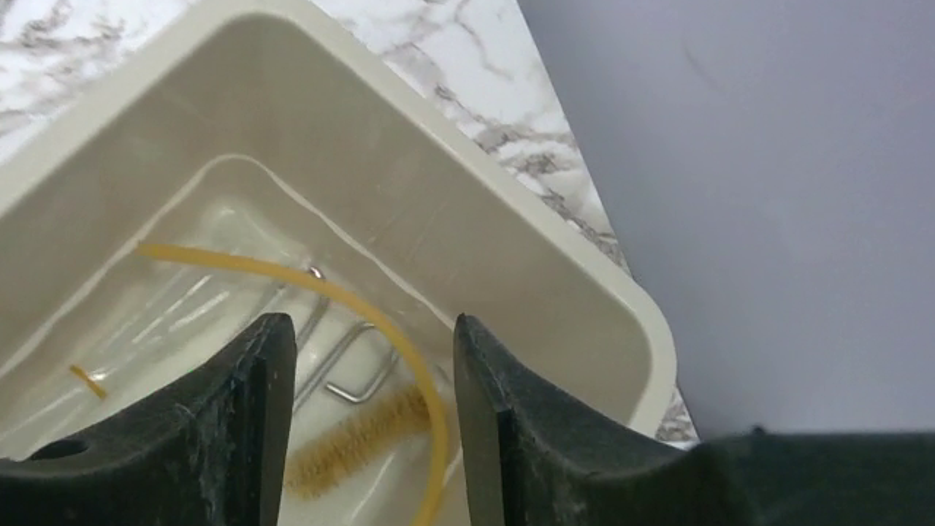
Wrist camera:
How far left or right of the fingertips is the amber hose @ column 165, row 252? In millimeters, please.
left by 104 mm
With 70 mm more along my pointing direction, would I still be short of the amber hose @ column 165, row 252? Reply YES or NO.
YES
Forward gap along the approach axis between gripper tips and the beige tub @ column 256, row 145? In millimeters, please.
~142 mm
How should I move, left or right, to get my gripper in line with the beige tub @ column 256, row 145?
left
How far must the jaws travel forward to reach the level of the brush @ column 393, row 418? In millimeters, please.
~62 mm
Lateral shift needed to align the end effector with the brush @ column 393, row 418? In millimeters, please.
right by 5 mm
